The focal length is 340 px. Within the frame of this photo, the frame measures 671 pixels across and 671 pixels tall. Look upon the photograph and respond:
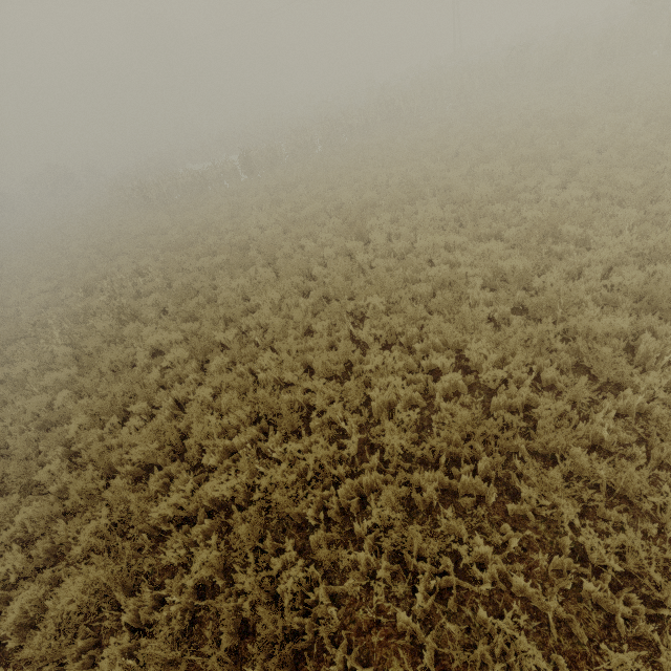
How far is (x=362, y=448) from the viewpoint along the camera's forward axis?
5.47 meters

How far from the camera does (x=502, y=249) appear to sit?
814 cm

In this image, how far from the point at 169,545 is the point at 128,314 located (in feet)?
26.4

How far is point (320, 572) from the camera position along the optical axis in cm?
430

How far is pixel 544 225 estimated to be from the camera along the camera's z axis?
8.07 meters

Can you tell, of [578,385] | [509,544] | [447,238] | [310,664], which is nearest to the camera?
[310,664]

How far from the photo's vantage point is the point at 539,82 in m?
20.2

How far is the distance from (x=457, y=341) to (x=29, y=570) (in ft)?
26.3

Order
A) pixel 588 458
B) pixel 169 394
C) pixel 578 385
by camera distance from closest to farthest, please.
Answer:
1. pixel 588 458
2. pixel 578 385
3. pixel 169 394

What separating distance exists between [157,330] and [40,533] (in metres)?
5.38

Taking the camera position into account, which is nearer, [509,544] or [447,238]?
[509,544]

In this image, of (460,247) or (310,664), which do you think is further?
(460,247)

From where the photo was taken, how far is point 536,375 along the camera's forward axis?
5.62 metres

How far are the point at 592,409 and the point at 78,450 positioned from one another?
934 cm

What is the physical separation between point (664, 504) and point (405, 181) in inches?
506

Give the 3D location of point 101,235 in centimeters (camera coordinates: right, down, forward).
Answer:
(-1410, -602, 2019)

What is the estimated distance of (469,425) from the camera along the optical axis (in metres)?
4.93

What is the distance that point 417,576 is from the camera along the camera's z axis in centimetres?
401

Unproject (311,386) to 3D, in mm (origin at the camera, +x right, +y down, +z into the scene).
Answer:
(-442, 954, 6293)

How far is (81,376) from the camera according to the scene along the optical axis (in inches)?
340

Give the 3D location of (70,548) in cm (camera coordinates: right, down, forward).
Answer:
(-433, 349, 548)

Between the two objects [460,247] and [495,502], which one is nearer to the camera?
[495,502]

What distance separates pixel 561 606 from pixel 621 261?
6623 mm
